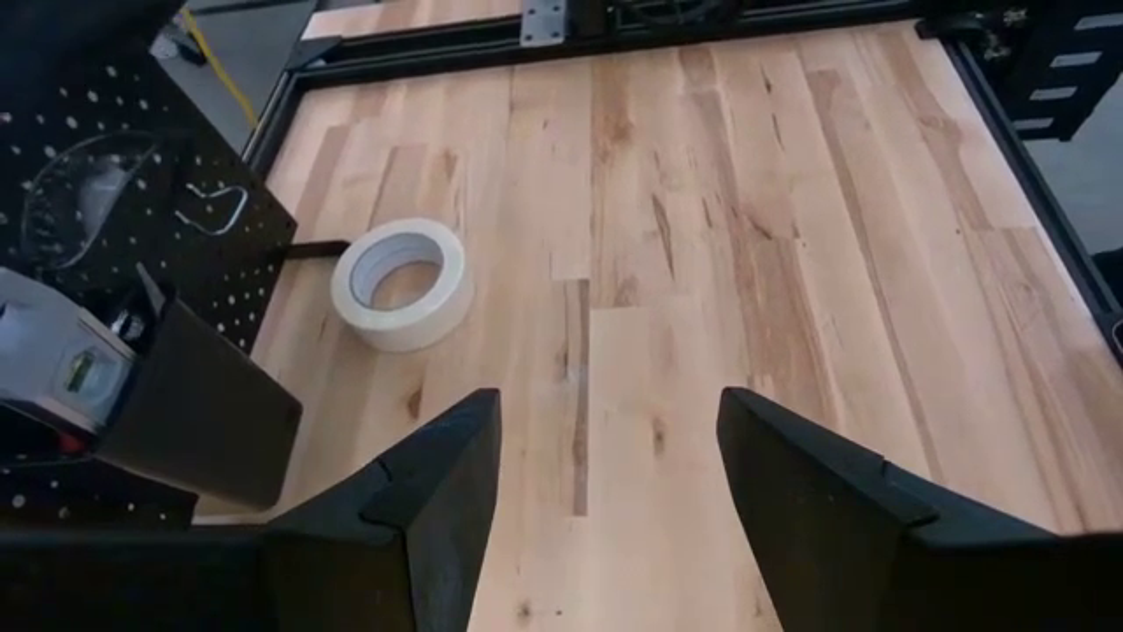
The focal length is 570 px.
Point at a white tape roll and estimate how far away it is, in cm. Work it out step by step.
Pixel: (404, 243)
Edges: (357, 330), (453, 235)
Apparent size = √((453 - 357)² + (330 - 235)²) = 135 px
Actual size ≈ 11.1 cm
Depth = focal length · actual size / apparent size = 570 · 11.1 / 135 = 46.9 cm
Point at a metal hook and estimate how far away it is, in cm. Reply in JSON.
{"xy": [204, 195], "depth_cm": 42.8}
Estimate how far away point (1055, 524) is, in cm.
33.7
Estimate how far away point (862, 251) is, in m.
0.46
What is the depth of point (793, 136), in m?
0.54
